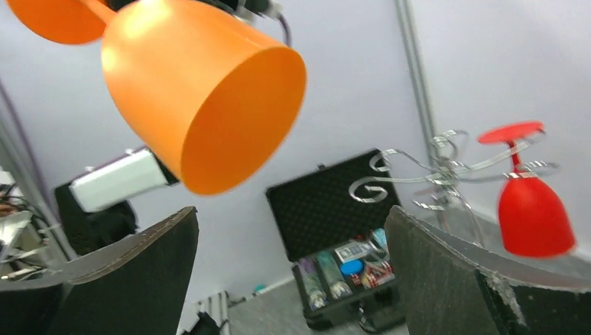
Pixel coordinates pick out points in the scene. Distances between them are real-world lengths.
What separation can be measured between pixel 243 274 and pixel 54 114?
2.012 ft

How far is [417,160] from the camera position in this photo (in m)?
1.01

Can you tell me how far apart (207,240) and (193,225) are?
0.80 meters

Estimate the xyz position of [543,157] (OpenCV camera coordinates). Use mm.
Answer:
(512, -20, 678)

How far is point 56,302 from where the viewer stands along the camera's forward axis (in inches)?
2.34

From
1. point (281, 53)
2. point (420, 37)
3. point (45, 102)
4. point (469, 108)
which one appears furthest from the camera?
point (420, 37)

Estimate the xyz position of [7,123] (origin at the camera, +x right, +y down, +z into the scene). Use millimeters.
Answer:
(-629, -96, 716)

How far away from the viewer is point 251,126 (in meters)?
0.16

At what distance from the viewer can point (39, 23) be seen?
21.4 cm

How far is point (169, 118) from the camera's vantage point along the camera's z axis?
0.14 metres

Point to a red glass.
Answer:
(534, 212)

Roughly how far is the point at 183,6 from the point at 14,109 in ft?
2.63

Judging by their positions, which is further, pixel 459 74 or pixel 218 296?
pixel 218 296

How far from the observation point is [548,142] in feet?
2.16

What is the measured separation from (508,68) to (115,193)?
772mm

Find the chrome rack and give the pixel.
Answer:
[439,170]

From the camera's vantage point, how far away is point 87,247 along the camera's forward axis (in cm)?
51.8

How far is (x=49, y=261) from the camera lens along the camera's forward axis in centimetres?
77.3

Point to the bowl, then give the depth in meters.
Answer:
(202,89), 0.133 meters

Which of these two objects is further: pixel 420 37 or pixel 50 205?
pixel 420 37
